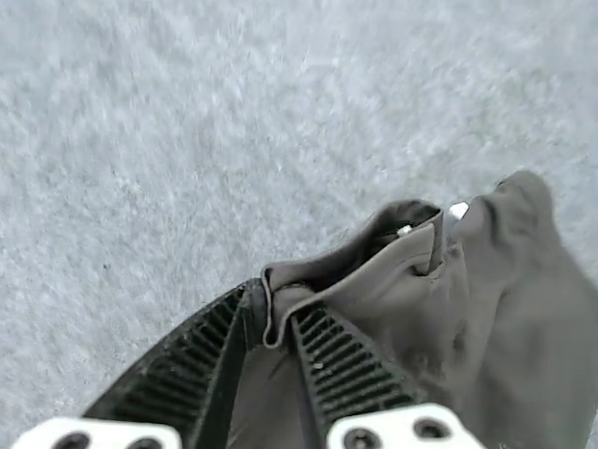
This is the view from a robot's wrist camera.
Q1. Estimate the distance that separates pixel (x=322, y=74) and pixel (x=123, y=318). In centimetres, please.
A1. 23.3 centimetres.

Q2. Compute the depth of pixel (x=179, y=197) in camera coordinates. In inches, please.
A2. 12.7 inches.

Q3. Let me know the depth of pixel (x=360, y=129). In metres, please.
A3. 0.339 metres.

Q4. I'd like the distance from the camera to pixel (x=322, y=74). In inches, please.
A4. 13.5 inches.

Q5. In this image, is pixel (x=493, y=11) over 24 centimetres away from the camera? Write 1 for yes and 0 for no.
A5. 1

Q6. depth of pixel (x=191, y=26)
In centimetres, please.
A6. 33.6 centimetres.

